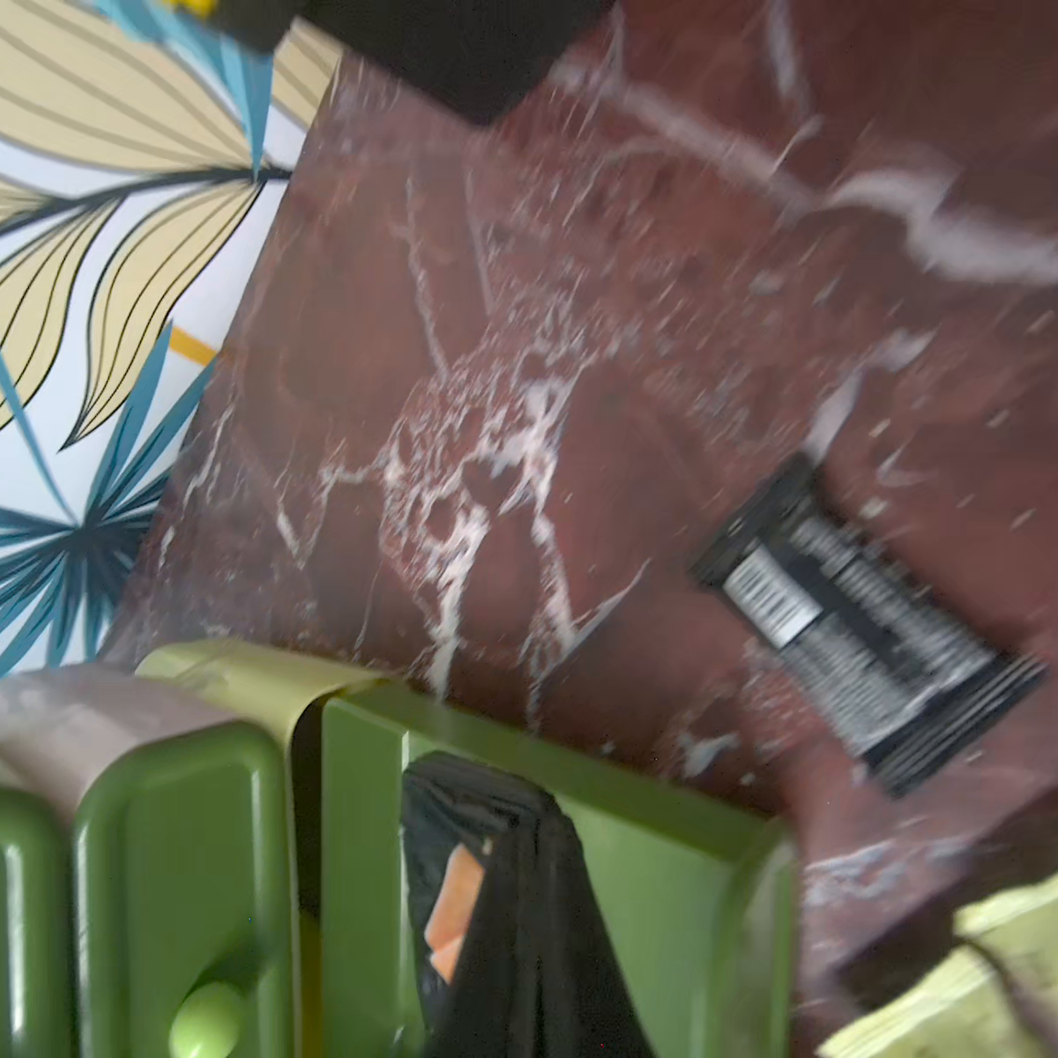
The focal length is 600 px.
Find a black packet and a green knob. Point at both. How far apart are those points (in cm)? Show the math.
Black packet: pixel (905, 681), depth ≈ 16.3 cm
Green knob: pixel (205, 1026), depth ≈ 21.7 cm
Offset in the image plane ≈ 25.8 cm
Depth offset = 21.7 − 16.3 = 5.4 cm
Distance = √(offset in the image plane² + depth offset²) = √(25.8² + 5.4²) = 26.4 cm
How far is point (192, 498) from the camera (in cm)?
50.4
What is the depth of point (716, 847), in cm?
16.5
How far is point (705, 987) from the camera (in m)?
0.156
